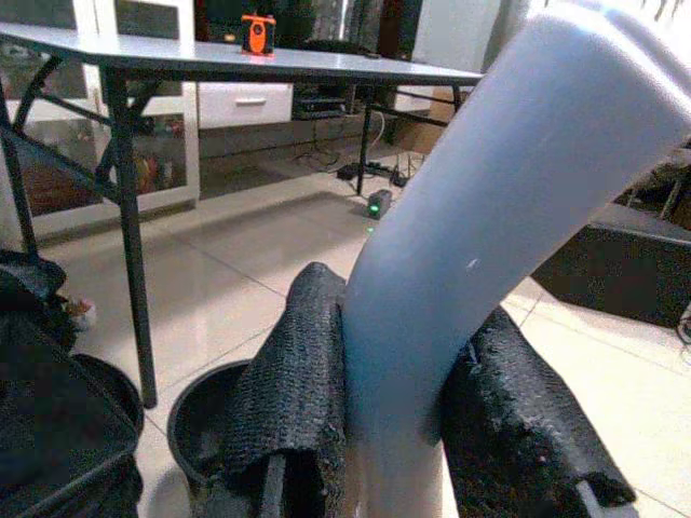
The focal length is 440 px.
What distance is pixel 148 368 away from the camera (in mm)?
835

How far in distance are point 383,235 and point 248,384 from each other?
3.0 centimetres

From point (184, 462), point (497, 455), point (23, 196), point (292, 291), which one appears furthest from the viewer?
point (23, 196)

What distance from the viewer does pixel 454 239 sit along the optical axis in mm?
61

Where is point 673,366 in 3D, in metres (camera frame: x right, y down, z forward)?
(0.908, 0.310, 1.212)

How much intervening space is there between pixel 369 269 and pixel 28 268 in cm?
116.2

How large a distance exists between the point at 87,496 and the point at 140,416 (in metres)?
0.183

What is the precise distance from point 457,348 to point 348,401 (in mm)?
21

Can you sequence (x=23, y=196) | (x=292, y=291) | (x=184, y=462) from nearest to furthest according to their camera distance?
1. (x=292, y=291)
2. (x=184, y=462)
3. (x=23, y=196)

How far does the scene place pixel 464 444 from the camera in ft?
0.211

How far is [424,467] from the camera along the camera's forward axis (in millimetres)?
80

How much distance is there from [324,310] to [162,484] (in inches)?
33.02

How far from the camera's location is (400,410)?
0.071 m

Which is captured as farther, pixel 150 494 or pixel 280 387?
pixel 150 494

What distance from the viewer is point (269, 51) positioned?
3.388 feet

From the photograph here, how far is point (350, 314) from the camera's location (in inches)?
2.79

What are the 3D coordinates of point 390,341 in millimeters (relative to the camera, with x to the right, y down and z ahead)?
(7, 13, 66)

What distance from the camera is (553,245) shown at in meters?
0.063

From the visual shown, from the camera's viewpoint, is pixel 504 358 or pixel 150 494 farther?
pixel 150 494

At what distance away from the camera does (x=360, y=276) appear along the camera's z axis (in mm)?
71

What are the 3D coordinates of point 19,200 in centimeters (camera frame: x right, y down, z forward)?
(-79.1, -13.2, 106.0)

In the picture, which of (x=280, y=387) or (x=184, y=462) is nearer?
(x=280, y=387)

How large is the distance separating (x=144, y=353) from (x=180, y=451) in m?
0.296
